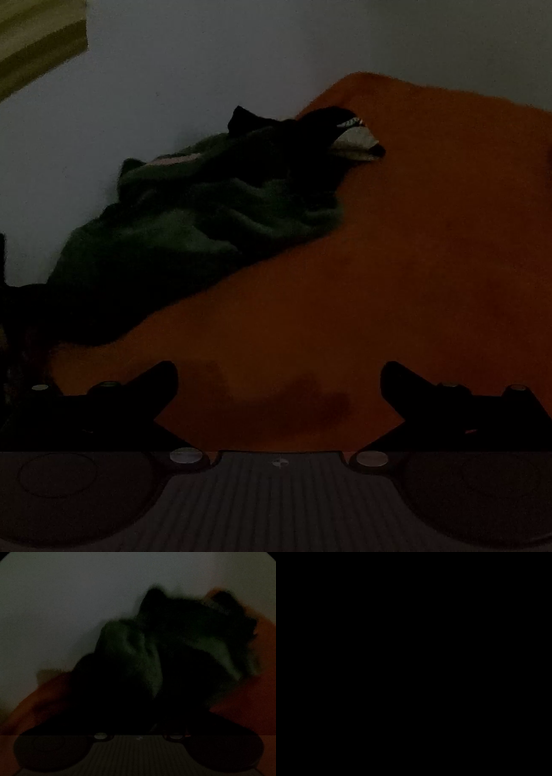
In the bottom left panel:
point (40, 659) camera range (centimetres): 18.0
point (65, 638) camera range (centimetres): 20.3
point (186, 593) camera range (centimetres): 42.3
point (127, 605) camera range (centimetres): 26.6
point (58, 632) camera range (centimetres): 18.4
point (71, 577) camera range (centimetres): 14.3
